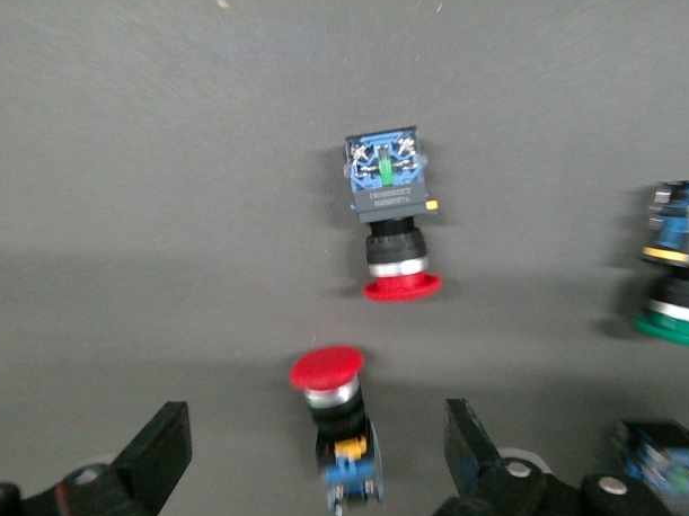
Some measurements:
Can you tell me whether the spot at (211, 152) or the spot at (63, 426) is closer to the camera? Answer: The spot at (211, 152)
Taking 40 centimetres as the threshold, is the spot at (34, 379) beyond it from the camera? Yes or no? Answer: No
Report the point-to-point distance between the spot at (344, 23) and the spot at (562, 364). No need to be exact. Write numbers in words. Answer: Twenty-one centimetres
Let me know the depth of the spot at (241, 278). No need to be exact. Write numbers in words. Answer: Twenty-four centimetres
